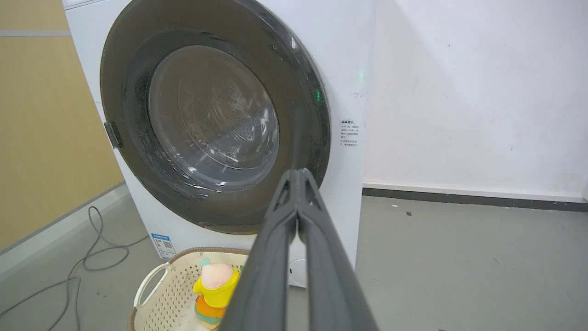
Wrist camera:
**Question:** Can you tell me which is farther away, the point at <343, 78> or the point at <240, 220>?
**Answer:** The point at <240, 220>.

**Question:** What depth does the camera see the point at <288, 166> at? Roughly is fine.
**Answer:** 0.43 meters.

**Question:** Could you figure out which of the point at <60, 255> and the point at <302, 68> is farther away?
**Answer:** The point at <60, 255>.

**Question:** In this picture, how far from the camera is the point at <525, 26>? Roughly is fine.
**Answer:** 0.64 meters.

